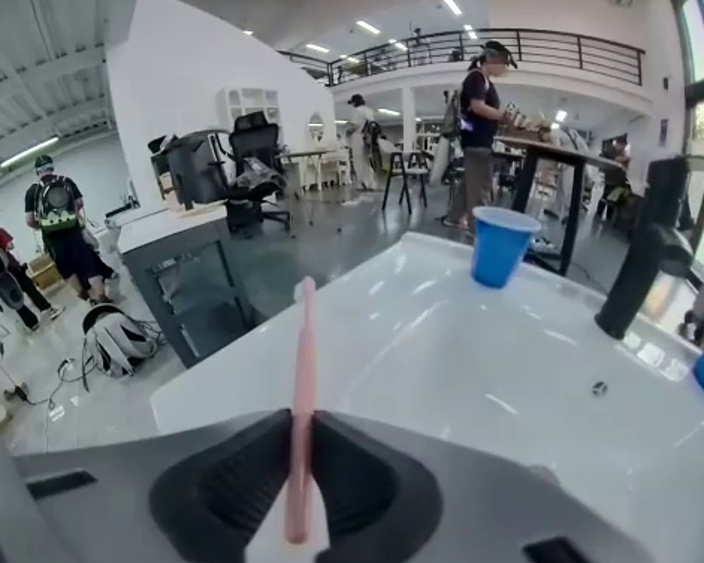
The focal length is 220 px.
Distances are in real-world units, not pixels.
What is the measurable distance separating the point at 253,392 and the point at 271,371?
0.021 meters

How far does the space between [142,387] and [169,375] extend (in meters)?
0.178

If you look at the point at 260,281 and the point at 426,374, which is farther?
the point at 260,281

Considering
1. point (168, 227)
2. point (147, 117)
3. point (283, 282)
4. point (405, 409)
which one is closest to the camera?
point (405, 409)

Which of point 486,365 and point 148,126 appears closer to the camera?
point 486,365

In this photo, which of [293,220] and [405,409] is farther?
[293,220]

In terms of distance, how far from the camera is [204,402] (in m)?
0.120

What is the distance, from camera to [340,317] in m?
0.207

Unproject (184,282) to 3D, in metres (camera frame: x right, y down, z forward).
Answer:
(-0.828, -0.005, 0.931)

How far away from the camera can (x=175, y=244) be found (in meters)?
0.624

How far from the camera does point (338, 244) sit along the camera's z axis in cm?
173.1

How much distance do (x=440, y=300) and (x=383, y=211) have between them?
2485 mm

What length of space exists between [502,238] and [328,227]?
195.0cm

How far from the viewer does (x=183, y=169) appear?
1.709 m

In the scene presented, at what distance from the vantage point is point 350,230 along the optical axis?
201.3 centimetres

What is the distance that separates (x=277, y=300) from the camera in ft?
3.571

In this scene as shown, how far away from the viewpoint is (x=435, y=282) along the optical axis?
26.3cm

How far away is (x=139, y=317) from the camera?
1293mm

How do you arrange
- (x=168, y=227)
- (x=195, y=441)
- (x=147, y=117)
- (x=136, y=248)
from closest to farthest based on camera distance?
1. (x=195, y=441)
2. (x=136, y=248)
3. (x=168, y=227)
4. (x=147, y=117)

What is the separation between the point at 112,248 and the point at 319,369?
335.9cm

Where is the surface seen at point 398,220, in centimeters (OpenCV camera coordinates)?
(46.8, -60.7, 225.5)

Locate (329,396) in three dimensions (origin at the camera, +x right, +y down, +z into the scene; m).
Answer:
(-0.013, 0.077, 0.139)

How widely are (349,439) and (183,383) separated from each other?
0.138 metres
